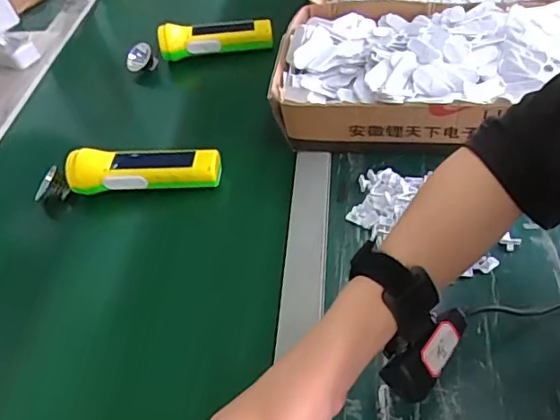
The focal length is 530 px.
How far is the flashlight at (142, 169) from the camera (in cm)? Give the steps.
Edges: (63, 171), (221, 171)
Actual size: about 18.2 cm
Size in the image = 221 - 63 = 158 px
Distance from the camera = focal length * actual size / size in the image = 530 * 18.2 / 158 = 61.1 cm
